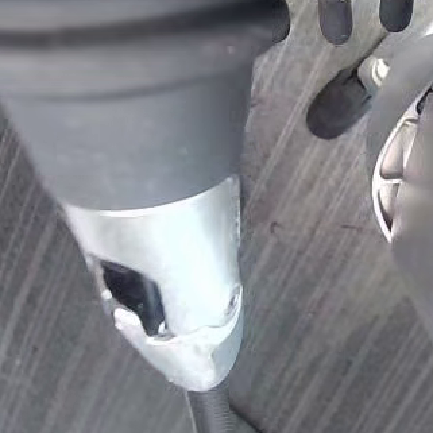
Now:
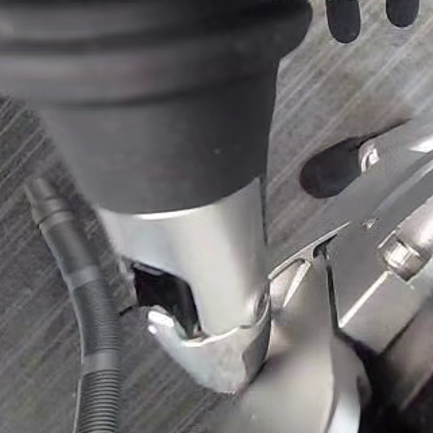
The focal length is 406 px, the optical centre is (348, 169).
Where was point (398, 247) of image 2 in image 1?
moved
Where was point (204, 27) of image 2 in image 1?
on the gripper
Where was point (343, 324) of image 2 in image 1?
moved
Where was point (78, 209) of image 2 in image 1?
hidden
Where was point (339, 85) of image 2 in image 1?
[315, 22]
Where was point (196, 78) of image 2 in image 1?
on the gripper
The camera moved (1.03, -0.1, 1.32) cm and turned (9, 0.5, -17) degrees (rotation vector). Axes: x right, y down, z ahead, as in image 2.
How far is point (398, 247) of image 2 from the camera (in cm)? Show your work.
Same point in image 1: it moved, so can't triangulate
Depth by eye ≈ 9.6 cm
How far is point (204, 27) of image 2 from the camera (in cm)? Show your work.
Same point in image 1: it moves with the camera, so can't triangulate
Depth by eye ≈ 4.9 cm
